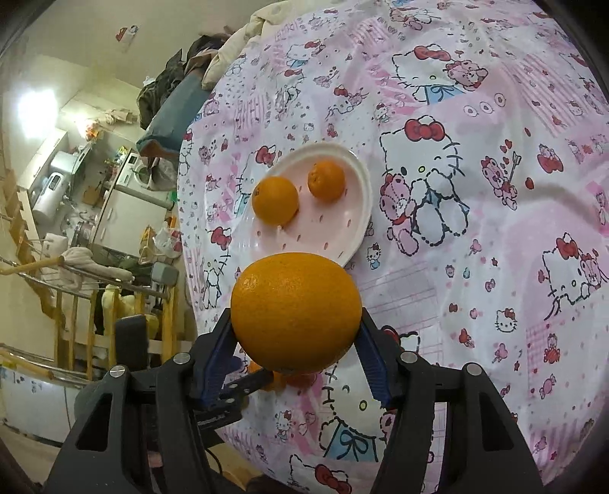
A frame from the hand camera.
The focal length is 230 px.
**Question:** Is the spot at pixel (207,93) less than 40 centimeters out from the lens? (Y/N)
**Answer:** N

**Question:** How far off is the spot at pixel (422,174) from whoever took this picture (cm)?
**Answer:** about 17.9 centimeters

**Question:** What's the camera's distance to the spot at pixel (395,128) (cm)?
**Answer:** about 21.2 centimeters

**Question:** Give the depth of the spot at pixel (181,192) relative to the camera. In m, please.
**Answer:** about 0.493 meters

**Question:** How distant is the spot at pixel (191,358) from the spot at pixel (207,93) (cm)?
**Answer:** about 90.1 centimeters

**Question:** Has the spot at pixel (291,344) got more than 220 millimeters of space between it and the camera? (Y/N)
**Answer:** N

